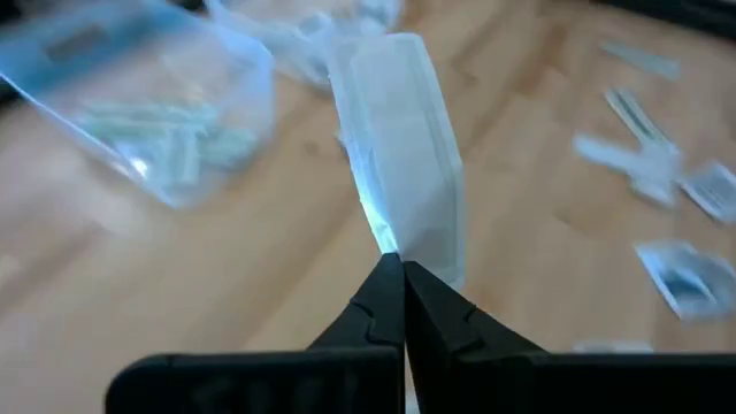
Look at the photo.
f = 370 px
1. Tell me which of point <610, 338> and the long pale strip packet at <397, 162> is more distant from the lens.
point <610, 338>
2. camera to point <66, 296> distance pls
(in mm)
257 mm
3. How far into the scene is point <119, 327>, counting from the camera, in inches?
9.7 in
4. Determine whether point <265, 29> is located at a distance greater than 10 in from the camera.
yep
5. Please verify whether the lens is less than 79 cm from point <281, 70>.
yep
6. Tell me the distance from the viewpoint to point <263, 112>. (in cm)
37.2 cm
